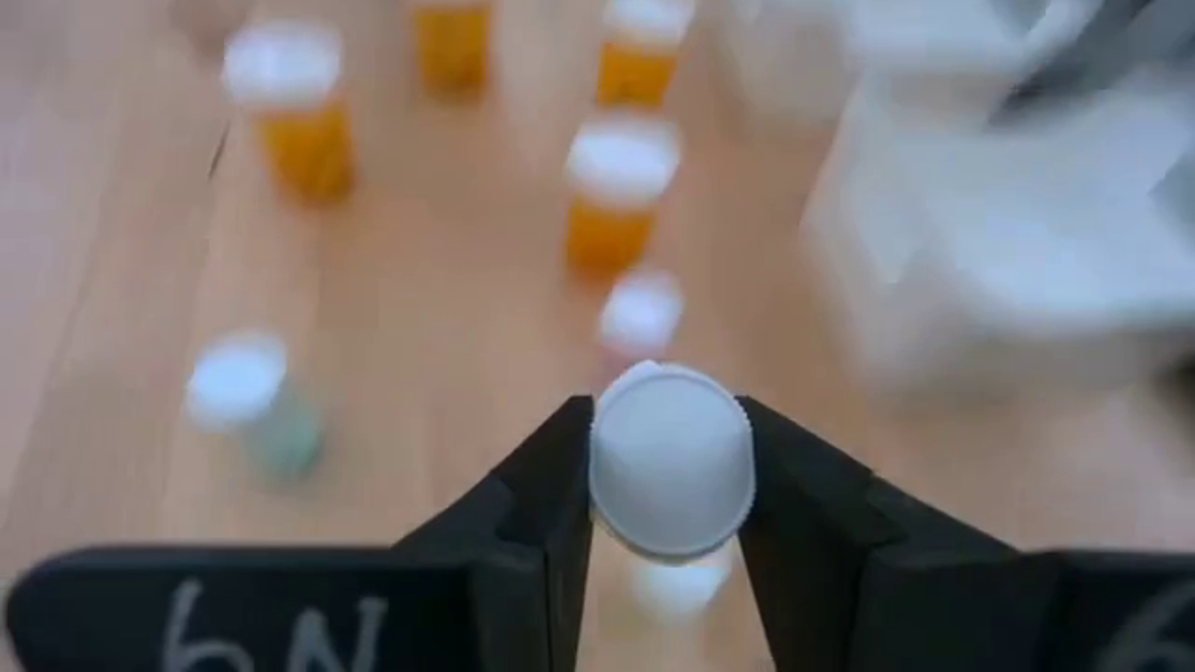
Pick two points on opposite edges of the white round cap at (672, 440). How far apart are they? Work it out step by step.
Physical size ≈ 3.1 cm
Opposite edges: (672, 364), (672, 564)
Size in the image = 564 - 364 = 200 px
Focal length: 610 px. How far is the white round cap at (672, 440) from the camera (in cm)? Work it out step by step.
Distance = focal length · physical size / size in the image = 610 · 3.1 / 200 = 9.5 cm
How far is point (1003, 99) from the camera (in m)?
0.376
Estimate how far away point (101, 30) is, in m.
0.362
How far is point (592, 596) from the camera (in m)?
0.231
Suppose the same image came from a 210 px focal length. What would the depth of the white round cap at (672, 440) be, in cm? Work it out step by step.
Distance = focal length · physical size / size in the image = 210 · 3.1 / 200 = 3.3 cm
